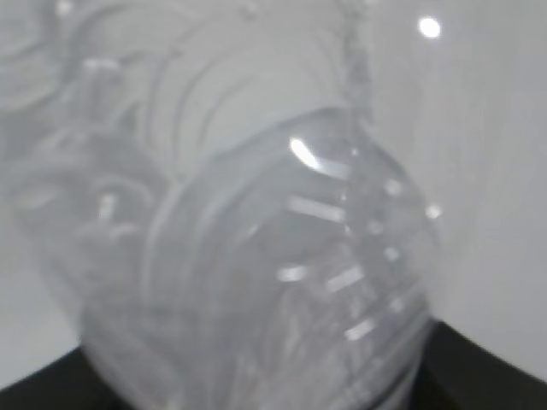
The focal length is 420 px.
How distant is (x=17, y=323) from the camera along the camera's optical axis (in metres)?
0.263

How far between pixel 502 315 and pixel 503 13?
251 millimetres

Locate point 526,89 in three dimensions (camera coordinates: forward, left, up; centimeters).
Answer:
(34.1, -20.2, 8.1)

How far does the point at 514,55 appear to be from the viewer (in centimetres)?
35.1

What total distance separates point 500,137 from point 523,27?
0.103m

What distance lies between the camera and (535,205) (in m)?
0.310

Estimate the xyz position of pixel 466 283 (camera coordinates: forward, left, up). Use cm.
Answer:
(30.7, -13.9, -6.8)

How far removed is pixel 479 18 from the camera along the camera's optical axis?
366mm

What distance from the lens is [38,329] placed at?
276 mm

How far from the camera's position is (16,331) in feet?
0.862

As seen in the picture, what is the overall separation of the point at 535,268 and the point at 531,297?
0.021 metres

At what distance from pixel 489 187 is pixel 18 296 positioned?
13.15 inches

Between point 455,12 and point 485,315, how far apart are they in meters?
0.255

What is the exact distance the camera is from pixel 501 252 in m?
0.310

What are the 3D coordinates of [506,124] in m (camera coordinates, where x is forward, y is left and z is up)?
(0.334, -0.182, 0.052)

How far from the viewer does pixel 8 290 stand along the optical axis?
0.836 feet

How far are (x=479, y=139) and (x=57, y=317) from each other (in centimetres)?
33.8

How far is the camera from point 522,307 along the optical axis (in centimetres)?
30.2
